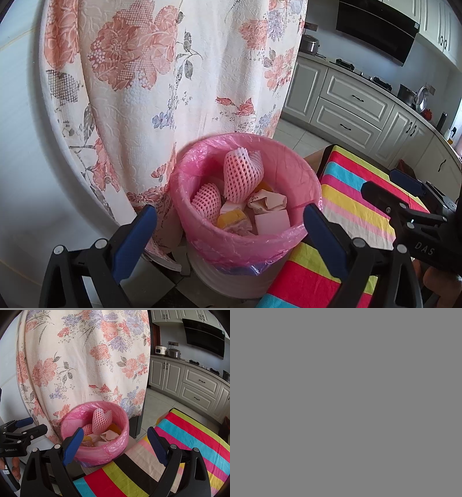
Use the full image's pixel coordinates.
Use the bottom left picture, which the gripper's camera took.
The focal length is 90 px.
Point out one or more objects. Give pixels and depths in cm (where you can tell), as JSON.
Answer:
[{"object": "pink bag", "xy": [115, 448], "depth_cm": 20.7}, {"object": "floral cloth", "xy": [86, 360], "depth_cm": 30.1}, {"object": "striped colourful cloth", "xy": [179, 446]}]

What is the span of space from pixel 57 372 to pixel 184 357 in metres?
2.178

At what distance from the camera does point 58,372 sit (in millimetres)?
248

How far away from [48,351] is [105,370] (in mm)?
233

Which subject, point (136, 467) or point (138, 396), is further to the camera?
point (138, 396)

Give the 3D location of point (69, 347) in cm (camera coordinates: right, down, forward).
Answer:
(-16.9, -21.3, 24.2)

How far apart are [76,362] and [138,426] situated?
2.505ft

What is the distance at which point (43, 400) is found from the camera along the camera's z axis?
240mm

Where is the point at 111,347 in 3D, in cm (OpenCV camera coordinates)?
(-1.9, -25.0, 32.8)

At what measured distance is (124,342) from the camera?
337 mm

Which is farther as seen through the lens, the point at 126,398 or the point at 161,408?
the point at 161,408

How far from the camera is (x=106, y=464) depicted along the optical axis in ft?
0.747

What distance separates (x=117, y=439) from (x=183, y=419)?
0.346 metres

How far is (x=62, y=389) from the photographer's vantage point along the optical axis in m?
0.288

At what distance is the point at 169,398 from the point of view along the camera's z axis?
5.205 ft

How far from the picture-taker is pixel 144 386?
56.8 cm

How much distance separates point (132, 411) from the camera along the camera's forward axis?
61.5 cm

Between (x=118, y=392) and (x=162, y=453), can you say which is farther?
(x=118, y=392)
